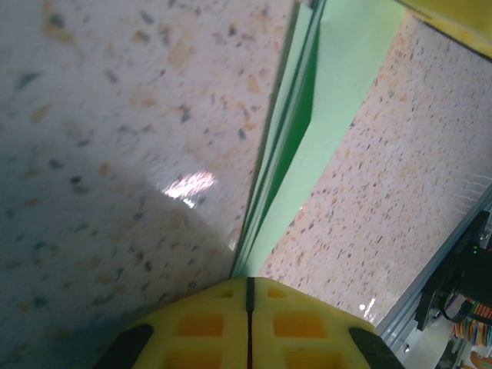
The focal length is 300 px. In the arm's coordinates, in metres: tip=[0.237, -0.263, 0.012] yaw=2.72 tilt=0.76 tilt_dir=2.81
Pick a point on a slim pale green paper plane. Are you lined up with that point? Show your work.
Slim pale green paper plane: pixel (342, 40)
Going straight down, the gripper lands at: (242, 288)
Gap right in the image ≈ 0.038 m
Gap up in the image ≈ 0.073 m
Image right, in the arm's axes = (cos(yaw), sin(yaw)) = (cos(2.72), sin(2.72)) = (-0.912, 0.409)
Image up, in the arm's axes = (-sin(yaw), cos(yaw)) = (-0.409, -0.912)
Move = gap right × image right + gap up × image up = 0.038 × (-0.912, 0.409) + 0.073 × (-0.409, -0.912) = (-0.065, -0.051) m
Goal = tip + move = (0.237, -0.263) + (-0.065, -0.051) = (0.172, -0.314) m
Distance to move = √((-0.065)² + (-0.051)²) = 0.083 m
Lined up (within 0.02 m)? 0.083 ≥ 0.02, so no
